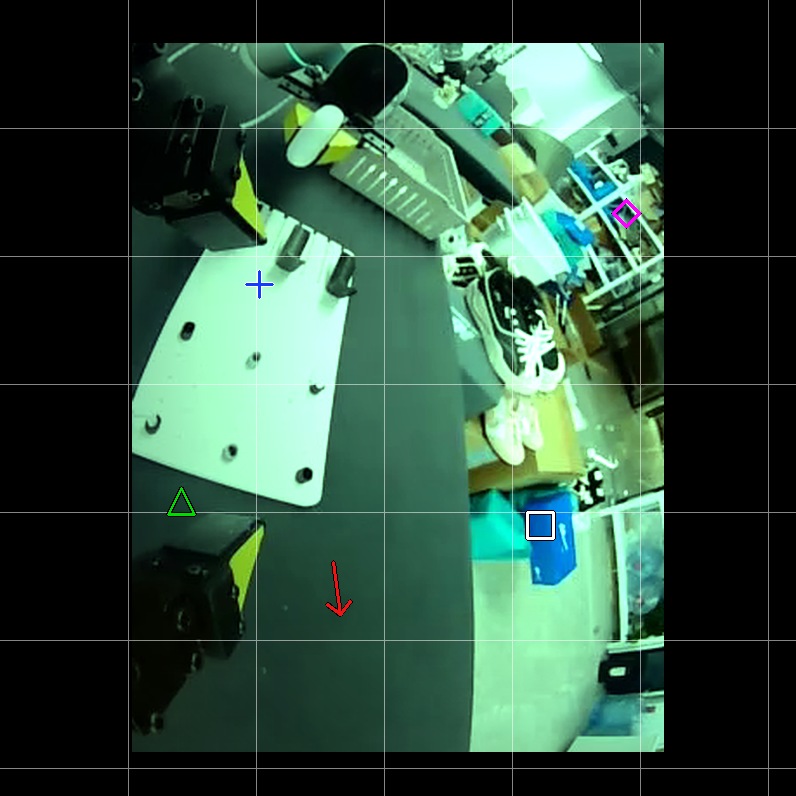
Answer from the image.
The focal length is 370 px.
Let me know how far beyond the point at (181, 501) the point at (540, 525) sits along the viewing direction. Around 0.966 metres deeper.
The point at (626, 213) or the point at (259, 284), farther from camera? It's the point at (626, 213).
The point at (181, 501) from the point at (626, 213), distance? About 4.492 metres apart.
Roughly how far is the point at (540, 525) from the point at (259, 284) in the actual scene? approx 1.212 metres
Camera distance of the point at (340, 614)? Estimated at 0.255 metres.
